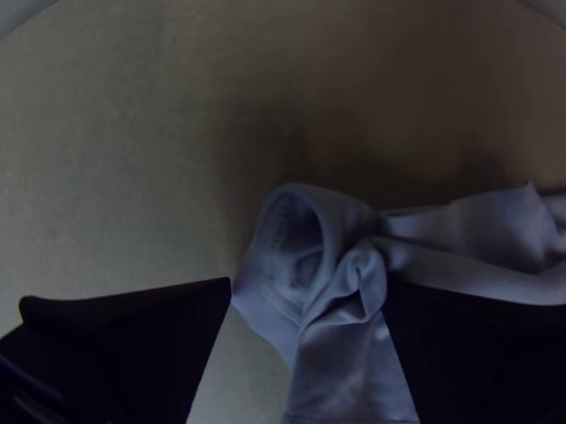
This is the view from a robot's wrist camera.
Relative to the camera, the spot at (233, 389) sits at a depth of 13 cm.
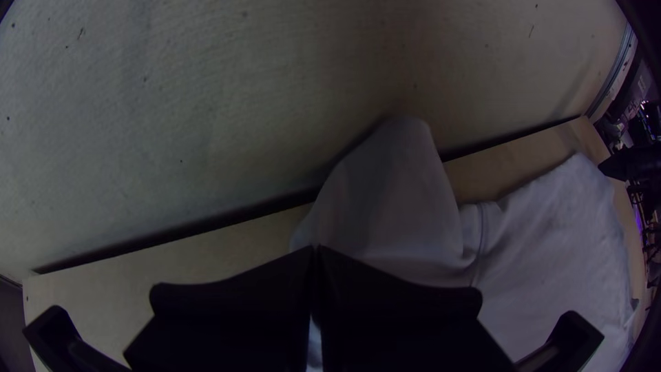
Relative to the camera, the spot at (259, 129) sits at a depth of 12 cm.
